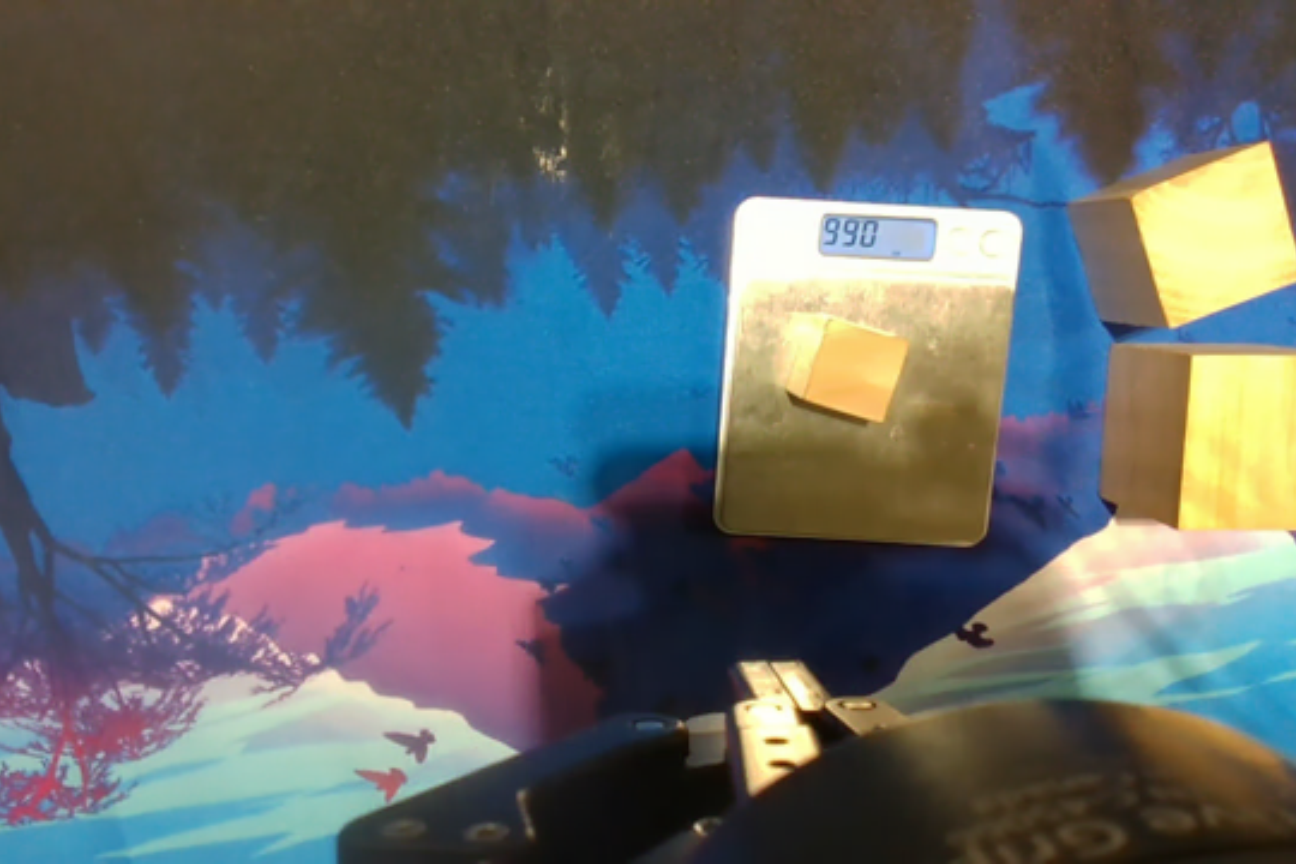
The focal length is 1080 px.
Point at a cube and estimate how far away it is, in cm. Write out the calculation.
Pixel: (1184, 231)
Edge pixels: (1163, 167), (1212, 313)
Apparent size = sqrt((1212 - 1163)**2 + (313 - 167)**2) = 154 px
True size ~ 5.2 cm
Depth = focal length * true size / apparent size = 1080 * 5.2 / 154 = 36.5 cm
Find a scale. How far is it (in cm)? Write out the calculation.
Pixel: (870, 284)
Edge pixels: (856, 539), (879, 204)
Apparent size = sqrt((879 - 856)**2 + (539 - 204)**2) = 336 px
True size ~ 12.6 cm
Depth = focal length * true size / apparent size = 1080 * 12.6 / 336 = 40.5 cm
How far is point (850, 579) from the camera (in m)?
0.431
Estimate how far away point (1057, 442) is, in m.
0.424
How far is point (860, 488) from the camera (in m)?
0.415
